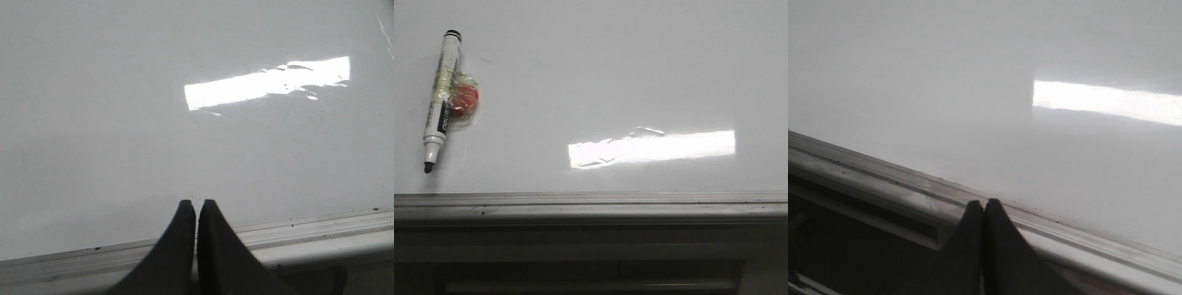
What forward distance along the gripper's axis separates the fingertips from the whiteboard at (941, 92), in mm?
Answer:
around 90 millimetres
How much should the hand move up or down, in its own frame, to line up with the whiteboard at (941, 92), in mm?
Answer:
up by 33 millimetres
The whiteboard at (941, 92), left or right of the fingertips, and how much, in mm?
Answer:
left by 28 millimetres
